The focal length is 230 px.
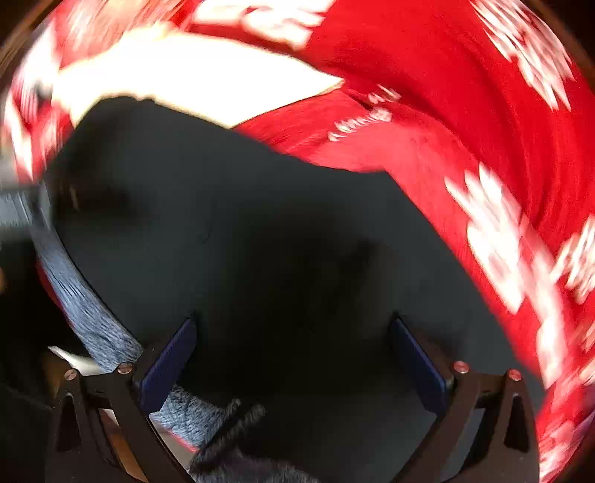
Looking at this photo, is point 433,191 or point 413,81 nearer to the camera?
point 433,191

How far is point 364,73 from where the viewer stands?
287mm

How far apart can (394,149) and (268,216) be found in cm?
19.5

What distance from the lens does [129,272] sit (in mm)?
110

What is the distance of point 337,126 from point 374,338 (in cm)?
24.7

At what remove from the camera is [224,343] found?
0.106 m

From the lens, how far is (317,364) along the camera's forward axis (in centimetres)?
10.4

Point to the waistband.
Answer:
(86, 308)

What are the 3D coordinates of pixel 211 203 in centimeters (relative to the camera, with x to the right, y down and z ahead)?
(-4.8, -3.0, 12.9)

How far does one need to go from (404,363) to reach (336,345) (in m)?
0.036

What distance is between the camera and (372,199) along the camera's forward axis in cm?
13.0

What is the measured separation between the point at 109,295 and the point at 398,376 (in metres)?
0.171

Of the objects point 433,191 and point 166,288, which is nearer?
point 166,288

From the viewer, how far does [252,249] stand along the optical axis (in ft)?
0.400

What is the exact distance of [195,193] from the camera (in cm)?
13.0

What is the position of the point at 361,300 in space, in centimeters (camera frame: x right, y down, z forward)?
(3.6, 2.5, 11.3)

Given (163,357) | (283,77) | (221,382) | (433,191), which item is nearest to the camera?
(163,357)

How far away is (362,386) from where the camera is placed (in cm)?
9.9
